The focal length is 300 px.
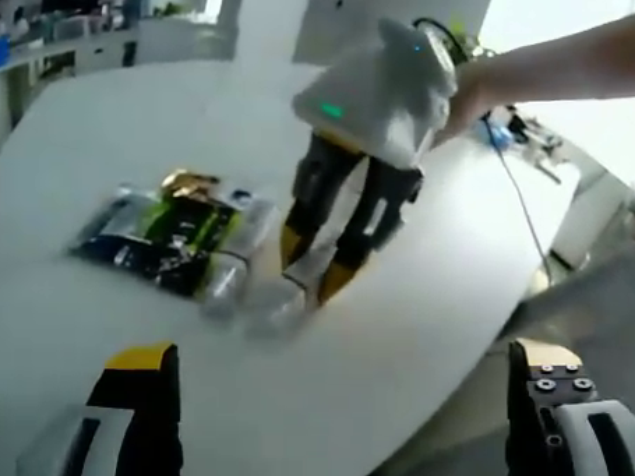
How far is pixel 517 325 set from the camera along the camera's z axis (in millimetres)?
283

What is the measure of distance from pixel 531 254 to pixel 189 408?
473 millimetres

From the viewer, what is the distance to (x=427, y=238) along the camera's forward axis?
0.346m

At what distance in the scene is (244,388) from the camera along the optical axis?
0.577 ft

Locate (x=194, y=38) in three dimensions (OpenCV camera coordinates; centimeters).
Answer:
(-55.7, -86.1, 99.9)

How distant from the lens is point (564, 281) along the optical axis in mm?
254

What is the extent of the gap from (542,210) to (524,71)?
518 mm

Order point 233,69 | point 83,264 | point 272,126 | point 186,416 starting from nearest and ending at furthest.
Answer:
point 186,416
point 83,264
point 272,126
point 233,69

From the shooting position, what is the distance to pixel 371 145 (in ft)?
0.443

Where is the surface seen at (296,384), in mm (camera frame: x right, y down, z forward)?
(-15, 101, 187)

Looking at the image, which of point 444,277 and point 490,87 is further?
point 444,277

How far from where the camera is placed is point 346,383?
0.194m

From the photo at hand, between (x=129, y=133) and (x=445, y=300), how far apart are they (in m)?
0.513

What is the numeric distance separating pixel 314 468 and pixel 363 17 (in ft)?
10.625

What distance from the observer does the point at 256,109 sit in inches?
22.05

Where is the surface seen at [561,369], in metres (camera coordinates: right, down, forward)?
(0.085, 0.049, 0.070)

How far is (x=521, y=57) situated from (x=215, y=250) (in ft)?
0.958

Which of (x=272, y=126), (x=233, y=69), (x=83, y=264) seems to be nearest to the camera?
(x=83, y=264)

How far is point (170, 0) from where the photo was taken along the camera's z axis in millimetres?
2594

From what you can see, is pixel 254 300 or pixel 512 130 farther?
pixel 512 130

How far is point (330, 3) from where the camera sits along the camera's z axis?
2400 mm

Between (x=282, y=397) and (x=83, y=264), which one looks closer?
(x=282, y=397)

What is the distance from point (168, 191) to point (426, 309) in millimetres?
300
